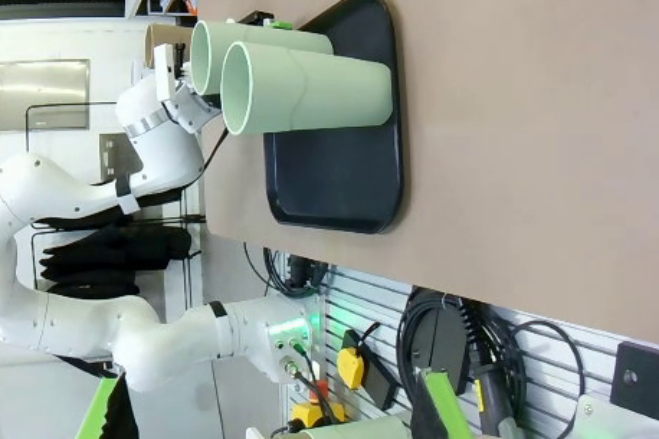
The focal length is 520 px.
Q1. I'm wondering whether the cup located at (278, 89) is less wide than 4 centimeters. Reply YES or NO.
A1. NO

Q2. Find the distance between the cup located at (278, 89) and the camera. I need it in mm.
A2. 441 millimeters

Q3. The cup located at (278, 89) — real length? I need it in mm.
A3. 171 millimeters

